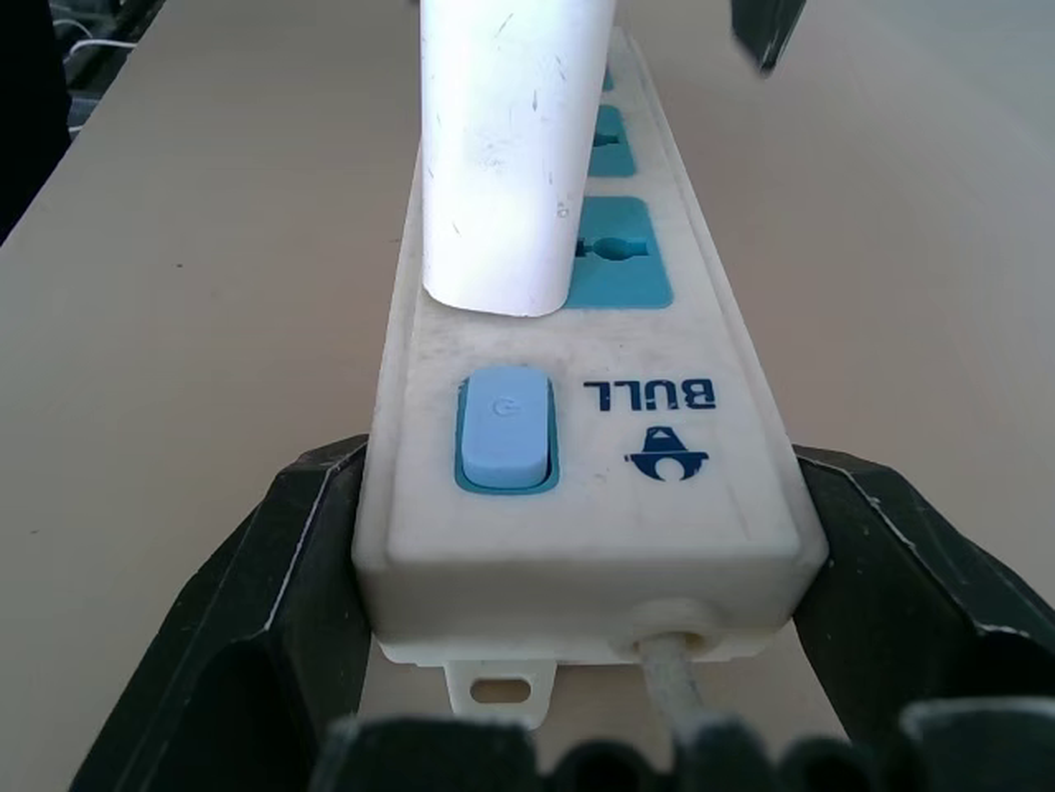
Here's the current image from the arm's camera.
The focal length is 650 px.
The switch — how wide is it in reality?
Measured across, the switch comes to 0.012 metres.
